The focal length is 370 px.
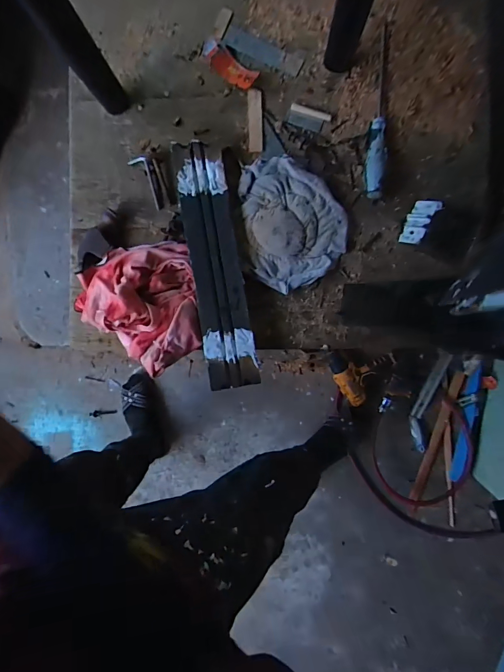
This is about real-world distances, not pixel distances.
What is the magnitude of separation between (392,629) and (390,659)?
7.9 cm

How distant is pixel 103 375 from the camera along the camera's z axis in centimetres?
118.9

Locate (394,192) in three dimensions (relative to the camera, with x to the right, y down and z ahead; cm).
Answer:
(20.7, -20.8, 54.2)

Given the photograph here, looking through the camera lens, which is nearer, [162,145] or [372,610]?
[162,145]

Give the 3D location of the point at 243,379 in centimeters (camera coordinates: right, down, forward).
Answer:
(-1.1, 5.9, 50.8)

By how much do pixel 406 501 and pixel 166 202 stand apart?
996 millimetres

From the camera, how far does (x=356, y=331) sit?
538 millimetres

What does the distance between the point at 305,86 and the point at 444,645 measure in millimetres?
1409

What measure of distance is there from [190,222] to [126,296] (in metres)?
0.133

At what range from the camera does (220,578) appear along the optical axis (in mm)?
443

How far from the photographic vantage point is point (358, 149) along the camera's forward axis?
0.537 m

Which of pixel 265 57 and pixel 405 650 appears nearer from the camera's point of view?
pixel 265 57

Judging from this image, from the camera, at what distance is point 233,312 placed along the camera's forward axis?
511 mm

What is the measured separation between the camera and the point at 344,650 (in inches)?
42.77

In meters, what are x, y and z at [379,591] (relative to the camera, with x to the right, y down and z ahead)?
(0.368, 0.739, 1.082)

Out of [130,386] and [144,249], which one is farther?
[130,386]

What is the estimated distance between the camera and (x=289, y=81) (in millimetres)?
542

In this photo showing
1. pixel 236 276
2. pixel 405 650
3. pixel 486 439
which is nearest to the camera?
pixel 236 276

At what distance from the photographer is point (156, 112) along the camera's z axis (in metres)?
0.549

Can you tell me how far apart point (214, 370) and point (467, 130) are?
494 millimetres

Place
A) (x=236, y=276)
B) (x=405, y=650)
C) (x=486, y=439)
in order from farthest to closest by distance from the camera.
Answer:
(x=405, y=650) > (x=486, y=439) > (x=236, y=276)

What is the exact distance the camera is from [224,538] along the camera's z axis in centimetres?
47.4

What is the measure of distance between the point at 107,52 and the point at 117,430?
984 mm
